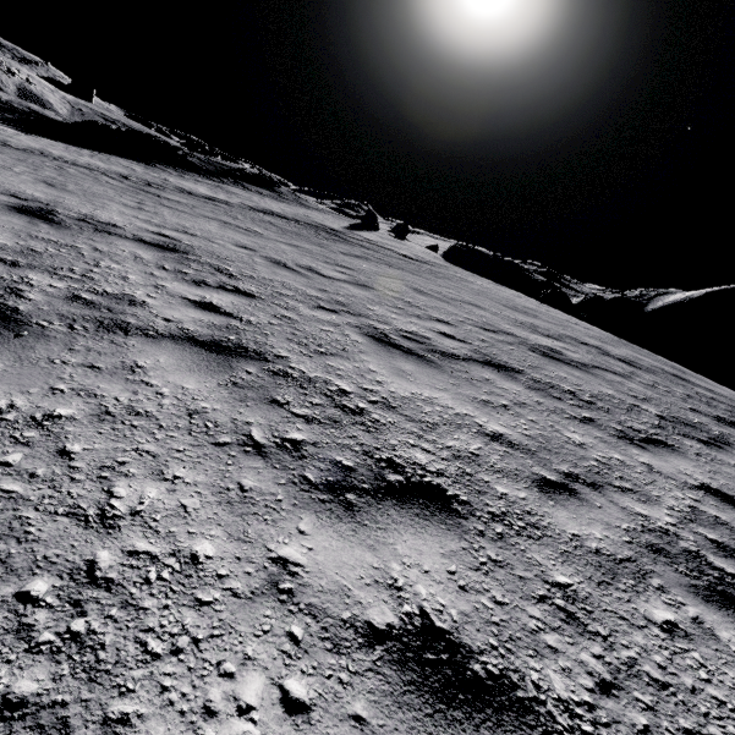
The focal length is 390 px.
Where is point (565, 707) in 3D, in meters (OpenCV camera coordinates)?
(0.77, 1.31, 1.53)

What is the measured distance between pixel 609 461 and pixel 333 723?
12.2ft

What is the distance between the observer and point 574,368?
7.52 m

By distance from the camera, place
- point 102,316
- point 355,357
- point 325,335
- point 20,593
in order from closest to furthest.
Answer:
point 20,593 < point 102,316 < point 355,357 < point 325,335

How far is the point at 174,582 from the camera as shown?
150 cm

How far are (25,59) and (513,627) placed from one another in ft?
275

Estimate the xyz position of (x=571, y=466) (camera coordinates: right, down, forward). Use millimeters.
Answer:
(1849, 896, 3578)

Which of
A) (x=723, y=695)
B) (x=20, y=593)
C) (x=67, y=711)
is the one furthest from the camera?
(x=723, y=695)

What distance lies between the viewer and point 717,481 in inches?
170

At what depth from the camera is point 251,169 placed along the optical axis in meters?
40.6

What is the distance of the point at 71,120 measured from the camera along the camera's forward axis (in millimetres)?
38268

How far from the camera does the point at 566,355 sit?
860 cm

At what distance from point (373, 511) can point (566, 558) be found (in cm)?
121

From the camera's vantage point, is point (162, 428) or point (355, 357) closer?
point (162, 428)

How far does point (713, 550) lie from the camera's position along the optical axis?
2982mm

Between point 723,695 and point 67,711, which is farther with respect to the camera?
point 723,695

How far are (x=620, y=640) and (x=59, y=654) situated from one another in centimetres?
233

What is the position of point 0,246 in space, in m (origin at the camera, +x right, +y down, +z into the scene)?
(-4.03, -1.33, 4.24)

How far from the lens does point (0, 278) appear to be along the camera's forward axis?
3.49m

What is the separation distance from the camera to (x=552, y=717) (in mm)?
1484

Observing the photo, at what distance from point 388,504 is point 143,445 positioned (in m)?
1.40

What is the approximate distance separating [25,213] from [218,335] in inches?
184

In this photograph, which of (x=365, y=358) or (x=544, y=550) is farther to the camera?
(x=365, y=358)
